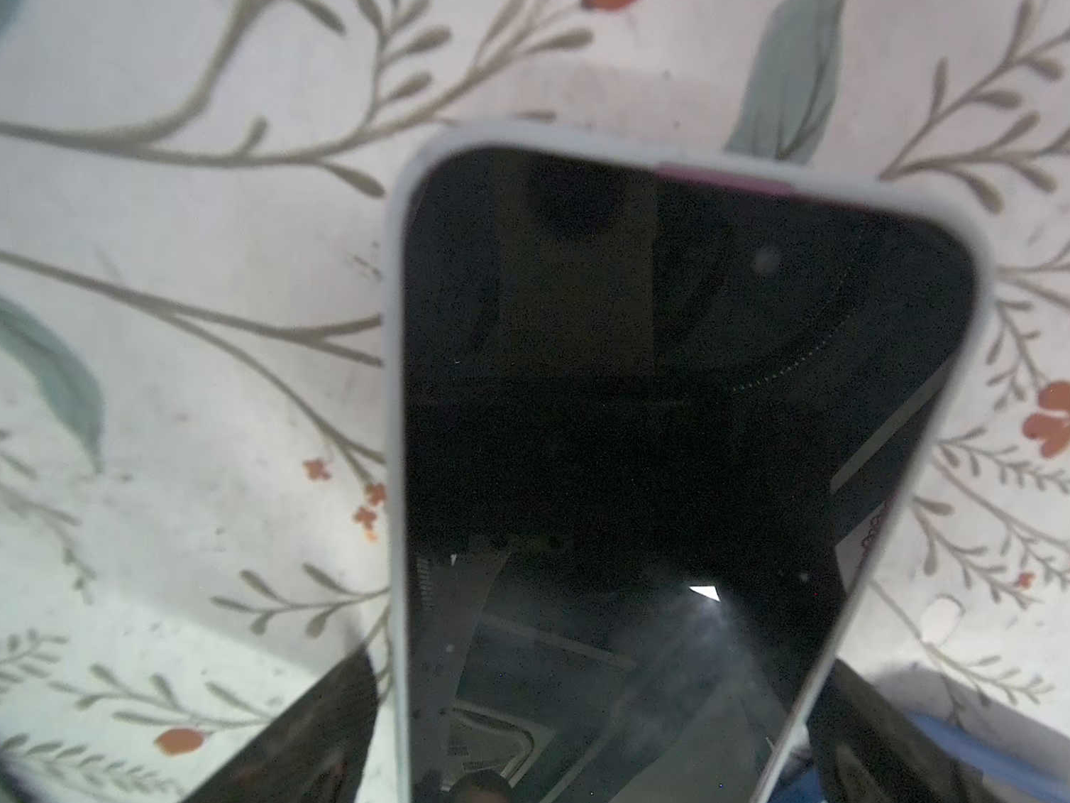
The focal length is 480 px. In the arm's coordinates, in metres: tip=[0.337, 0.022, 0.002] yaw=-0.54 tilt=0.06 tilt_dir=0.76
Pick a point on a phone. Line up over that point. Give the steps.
Phone: pixel (675, 331)
Spot straight below the gripper: (586, 672)
Offset right in the image ~ 0.013 m
Offset up in the image ~ 0.067 m
Image right, in the arm's axes = (cos(yaw), sin(yaw)) = (cos(-0.54), sin(-0.54)) = (0.858, -0.514)
Image up, in the arm's axes = (-sin(yaw), cos(yaw)) = (0.514, 0.858)
Move = offset right * image right + offset up * image up = 0.013 * (0.858, -0.514) + 0.067 * (0.514, 0.858) = (0.046, 0.051) m
Goal = tip + move = (0.337, 0.022) + (0.046, 0.051) = (0.383, 0.073) m
Distance to move = sqrt(0.046**2 + 0.051**2) = 0.069 m
Lined up before the move (within 0.02 m)? 0.069 >= 0.02, so no
